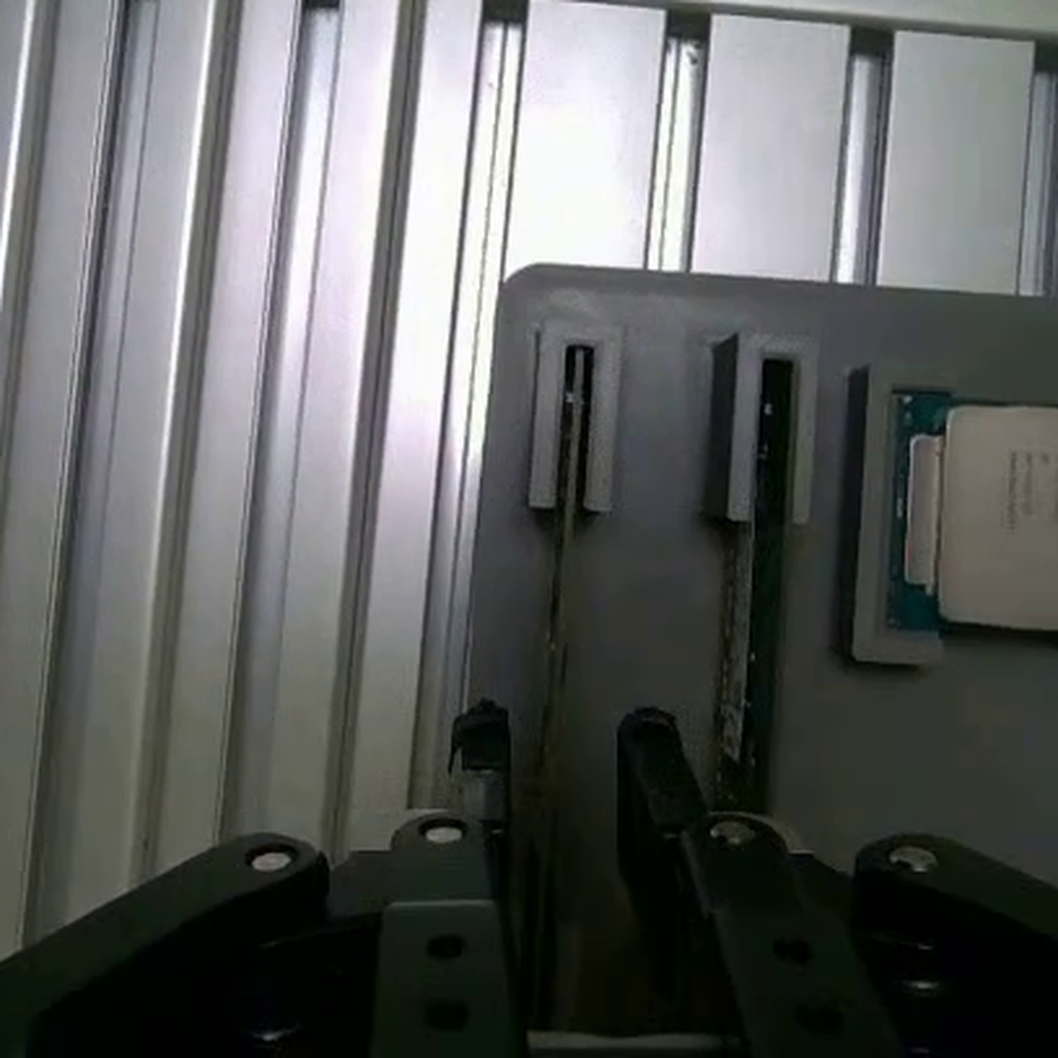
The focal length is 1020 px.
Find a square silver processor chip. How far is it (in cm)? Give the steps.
Position in the image: (1038, 512)
Opposite edges: (1034, 627), (1045, 407)
Apparent size = √((1045 − 1034)² + (627 − 407)²) = 220 px
True size ≈ 4.2 cm
Depth = focal length × true size / apparent size = 1020 × 4.2 / 220 = 19.5 cm
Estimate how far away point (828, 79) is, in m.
0.218
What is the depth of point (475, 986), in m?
0.078
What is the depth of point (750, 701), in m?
0.187
